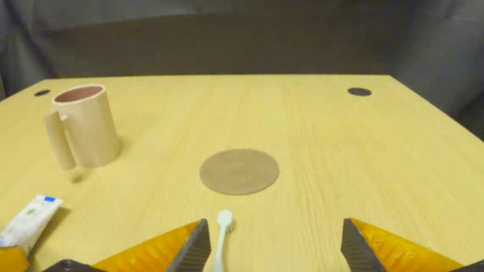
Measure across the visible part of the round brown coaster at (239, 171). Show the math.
Actual span ≈ 9.0 cm
Opposite edges: (199, 172), (279, 172)
Apparent span = 279 − 199 = 80 px
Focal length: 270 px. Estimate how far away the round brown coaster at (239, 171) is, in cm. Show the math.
Depth = focal length × actual span / apparent span = 270 × 9.0 / 80 = 30.4 cm
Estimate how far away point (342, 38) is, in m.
0.646
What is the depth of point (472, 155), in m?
0.299
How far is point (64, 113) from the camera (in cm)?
23.8
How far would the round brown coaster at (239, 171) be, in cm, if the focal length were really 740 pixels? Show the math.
Depth = focal length × actual span / apparent span = 740 × 9.0 / 80 = 83.2 cm
